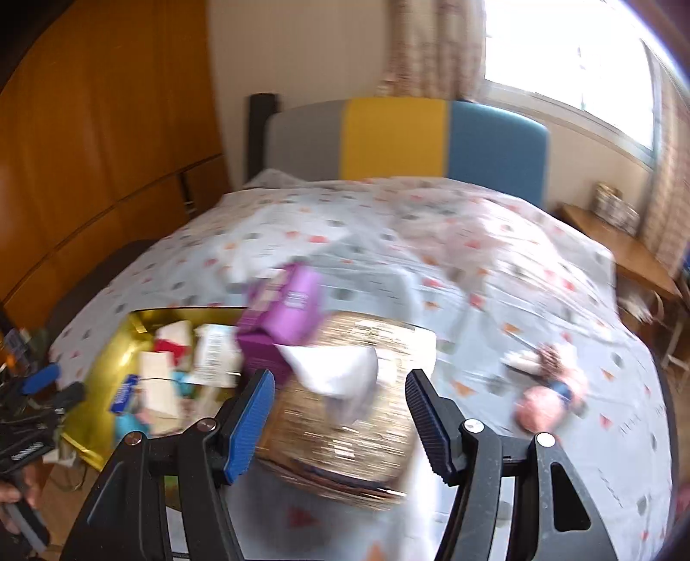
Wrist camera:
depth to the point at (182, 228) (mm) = 814
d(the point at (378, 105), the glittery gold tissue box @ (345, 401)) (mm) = 984
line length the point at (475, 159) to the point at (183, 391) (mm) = 970
